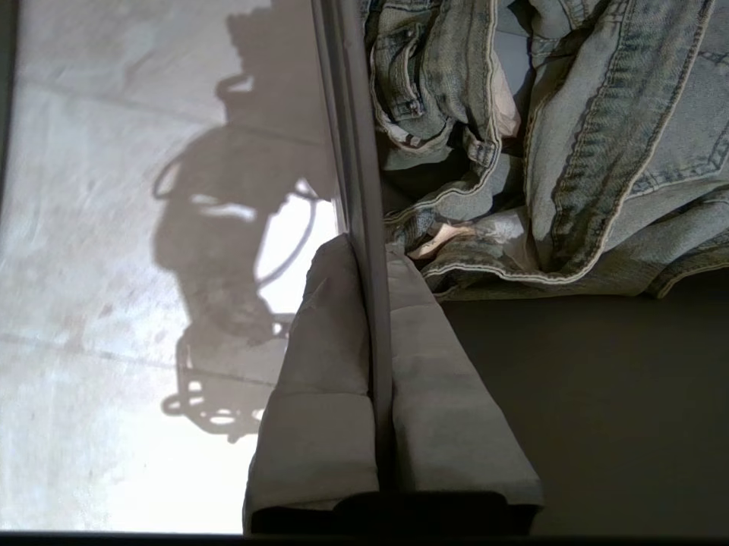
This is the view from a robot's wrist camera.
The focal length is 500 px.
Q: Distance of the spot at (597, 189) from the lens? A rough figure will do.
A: The z-distance from the camera to the spot at (597, 189) is 296 mm.
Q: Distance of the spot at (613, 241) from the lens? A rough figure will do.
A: From the look of it, the spot at (613, 241) is 298 mm from the camera.
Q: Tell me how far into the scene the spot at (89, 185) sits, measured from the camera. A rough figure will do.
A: Measured from the camera, the spot at (89, 185) is 569 mm away.
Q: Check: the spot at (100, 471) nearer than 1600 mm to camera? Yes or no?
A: yes
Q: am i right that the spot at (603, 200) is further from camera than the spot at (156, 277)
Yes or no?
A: no
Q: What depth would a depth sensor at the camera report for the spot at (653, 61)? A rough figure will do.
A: In this image, the depth of the spot at (653, 61) is roughly 286 mm.
